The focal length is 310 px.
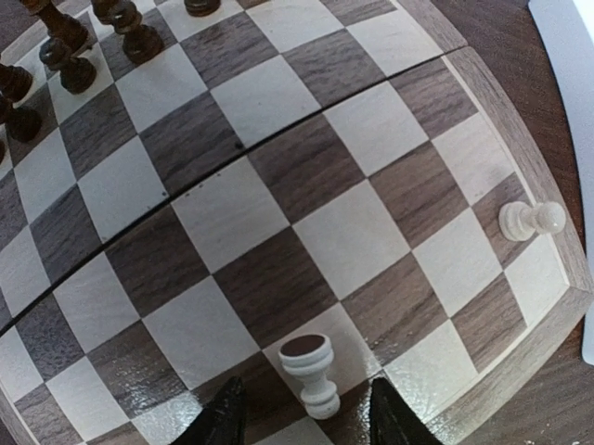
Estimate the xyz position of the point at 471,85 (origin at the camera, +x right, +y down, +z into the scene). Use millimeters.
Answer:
(71, -63, 112)

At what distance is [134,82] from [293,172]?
2.96 inches

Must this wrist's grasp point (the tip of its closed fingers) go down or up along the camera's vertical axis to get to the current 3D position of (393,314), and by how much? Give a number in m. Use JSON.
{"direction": "up", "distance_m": 0.024}

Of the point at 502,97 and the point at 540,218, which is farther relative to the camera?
the point at 502,97

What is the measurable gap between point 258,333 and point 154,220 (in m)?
0.052

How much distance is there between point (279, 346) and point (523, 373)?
10.8cm

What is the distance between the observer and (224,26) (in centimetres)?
10.6

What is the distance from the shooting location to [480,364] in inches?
4.07

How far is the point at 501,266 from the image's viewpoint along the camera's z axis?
10.7 centimetres

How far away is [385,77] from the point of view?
0.109 meters

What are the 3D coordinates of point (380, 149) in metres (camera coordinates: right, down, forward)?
(0.026, -0.029, 0.106)

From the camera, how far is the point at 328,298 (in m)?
0.101

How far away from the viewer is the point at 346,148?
0.105 metres

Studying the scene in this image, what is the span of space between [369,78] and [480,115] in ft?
0.163

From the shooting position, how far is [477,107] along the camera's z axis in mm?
111

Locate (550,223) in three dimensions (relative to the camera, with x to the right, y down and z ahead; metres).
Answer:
(0.083, -0.003, 0.084)

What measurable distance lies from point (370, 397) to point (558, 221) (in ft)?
0.290

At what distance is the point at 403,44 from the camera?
0.364 feet

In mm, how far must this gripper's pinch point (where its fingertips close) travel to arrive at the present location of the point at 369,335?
28

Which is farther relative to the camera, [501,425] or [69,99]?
[501,425]

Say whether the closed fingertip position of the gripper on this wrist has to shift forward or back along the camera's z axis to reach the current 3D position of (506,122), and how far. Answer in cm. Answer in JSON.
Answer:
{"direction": "forward", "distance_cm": 1.9}

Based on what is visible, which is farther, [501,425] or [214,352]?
[501,425]

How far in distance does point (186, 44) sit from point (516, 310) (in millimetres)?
173

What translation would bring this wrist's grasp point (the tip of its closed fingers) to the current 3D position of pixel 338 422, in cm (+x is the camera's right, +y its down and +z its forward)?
(1.0, 1.5, 0.4)

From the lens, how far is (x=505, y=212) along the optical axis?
0.105m
